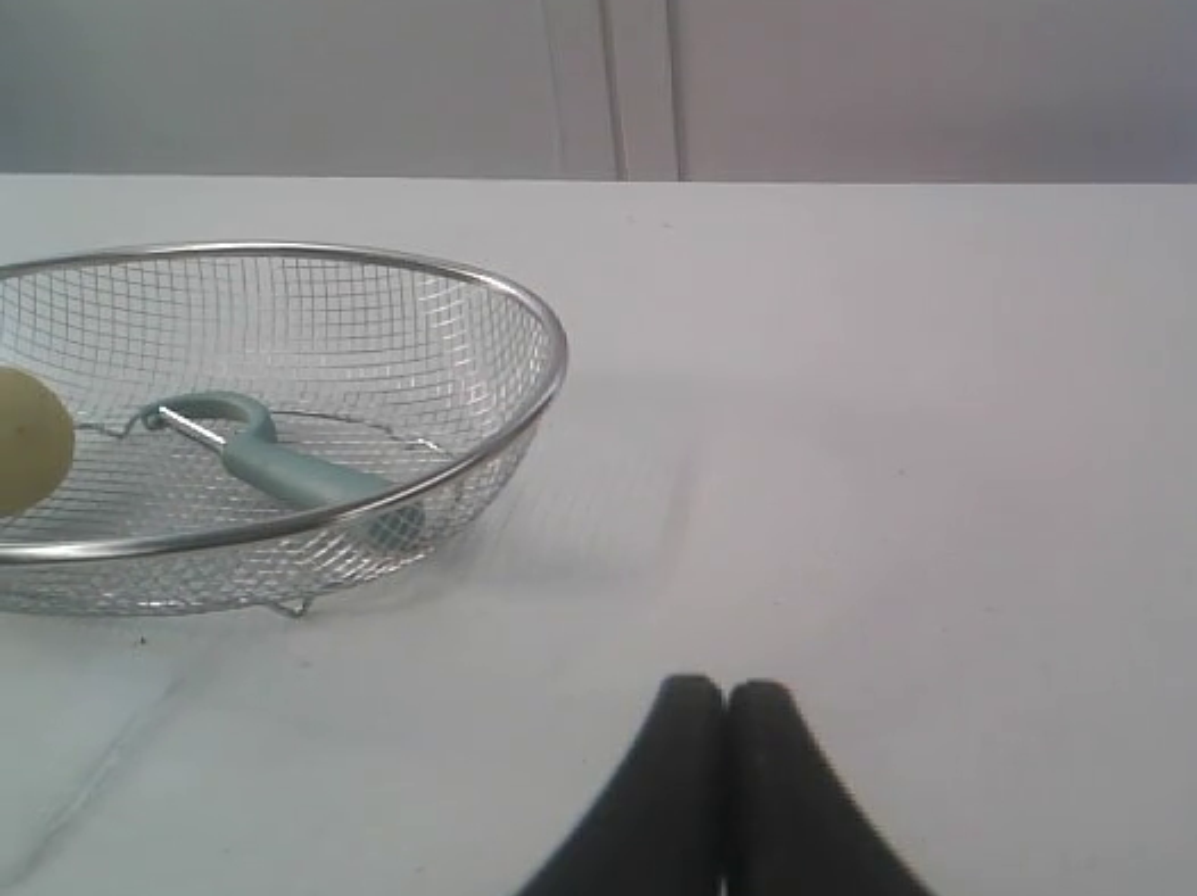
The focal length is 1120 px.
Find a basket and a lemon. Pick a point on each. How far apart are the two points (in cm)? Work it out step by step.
Basket: pixel (413, 371), depth ≈ 48.7 cm
Lemon: pixel (37, 440), depth ≈ 41.1 cm
Offset in the image plane ≈ 11.9 cm
Depth offset = 48.7 - 41.1 = 7.6 cm
Total distance = √(offset in the image plane² + depth offset²) = √(11.9² + 7.6²) = 14.1 cm
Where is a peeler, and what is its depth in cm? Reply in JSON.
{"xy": [306, 480], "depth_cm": 41.1}
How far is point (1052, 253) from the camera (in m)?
0.59
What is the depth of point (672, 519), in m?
0.41
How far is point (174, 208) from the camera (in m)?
0.71
